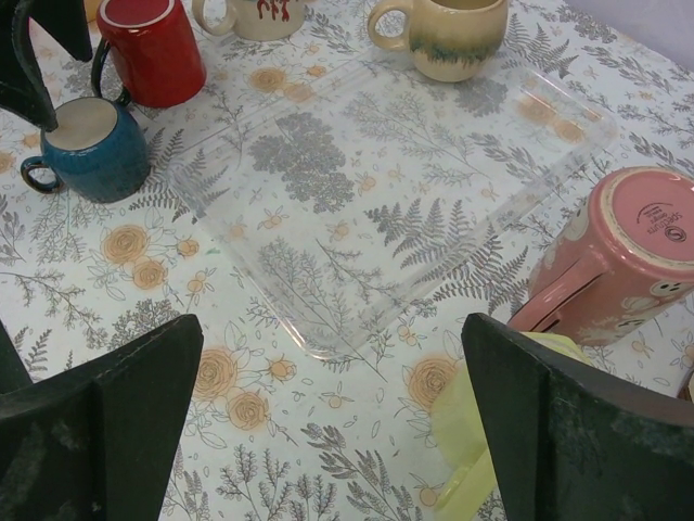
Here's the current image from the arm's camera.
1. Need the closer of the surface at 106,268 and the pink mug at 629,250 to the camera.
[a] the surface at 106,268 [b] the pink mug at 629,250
b
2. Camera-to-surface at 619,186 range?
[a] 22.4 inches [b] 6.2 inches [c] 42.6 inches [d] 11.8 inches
d
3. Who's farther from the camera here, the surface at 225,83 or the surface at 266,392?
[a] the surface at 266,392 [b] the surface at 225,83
b
